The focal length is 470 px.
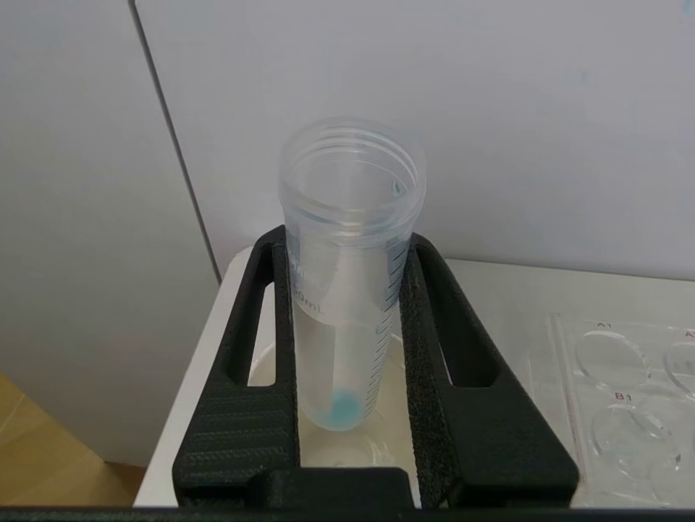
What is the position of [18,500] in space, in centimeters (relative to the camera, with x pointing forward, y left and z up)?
(98.0, 74.1, -54.1)

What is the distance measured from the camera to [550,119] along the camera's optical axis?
271 mm

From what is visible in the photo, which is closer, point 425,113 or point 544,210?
point 425,113

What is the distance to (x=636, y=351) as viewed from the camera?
0.938 ft

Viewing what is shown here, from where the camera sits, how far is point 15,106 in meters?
0.304

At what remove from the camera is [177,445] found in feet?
0.898

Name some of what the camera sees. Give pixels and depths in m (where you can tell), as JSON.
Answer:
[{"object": "clear test tube", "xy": [348, 275]}, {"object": "rack", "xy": [662, 392], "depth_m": 0.269}, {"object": "cup", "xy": [351, 441]}]

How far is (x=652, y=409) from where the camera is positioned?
262 millimetres

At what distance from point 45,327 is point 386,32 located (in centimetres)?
58.3

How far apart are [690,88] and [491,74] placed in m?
0.098

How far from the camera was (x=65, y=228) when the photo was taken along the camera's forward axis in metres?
0.411

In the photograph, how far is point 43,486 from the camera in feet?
3.294

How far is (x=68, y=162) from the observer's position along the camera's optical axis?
0.340 metres

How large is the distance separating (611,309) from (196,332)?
15.54 inches

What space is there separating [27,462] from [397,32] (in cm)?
126.5

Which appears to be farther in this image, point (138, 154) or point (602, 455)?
point (138, 154)

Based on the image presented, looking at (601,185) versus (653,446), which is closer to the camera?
(653,446)

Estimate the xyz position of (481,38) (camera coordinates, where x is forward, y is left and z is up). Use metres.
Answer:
(0.241, -0.067, 0.112)
